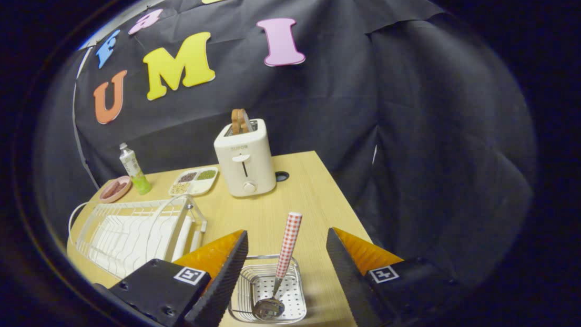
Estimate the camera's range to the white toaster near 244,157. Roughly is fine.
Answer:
Around 34 centimetres.
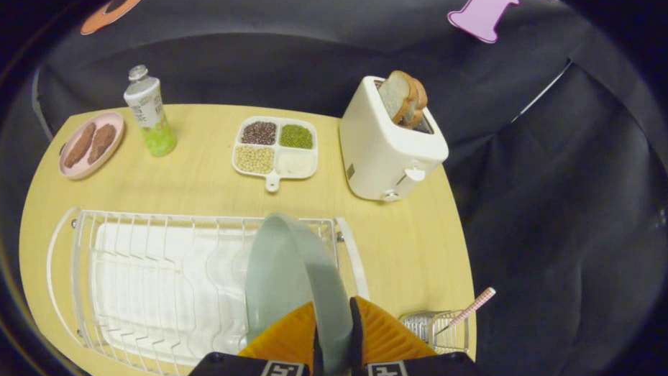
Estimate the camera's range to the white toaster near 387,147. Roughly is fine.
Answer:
Around 32 centimetres.
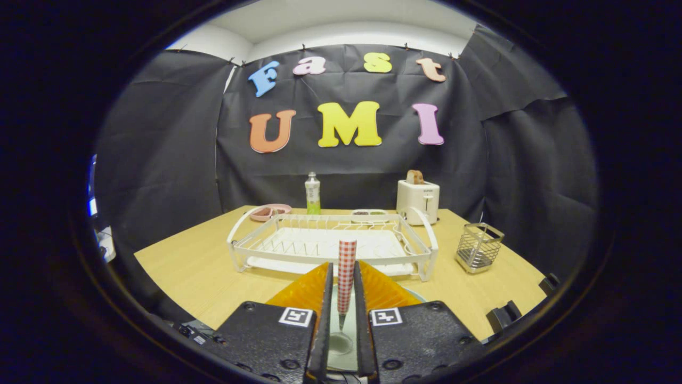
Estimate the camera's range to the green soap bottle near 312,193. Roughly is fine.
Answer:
Around 66 centimetres.
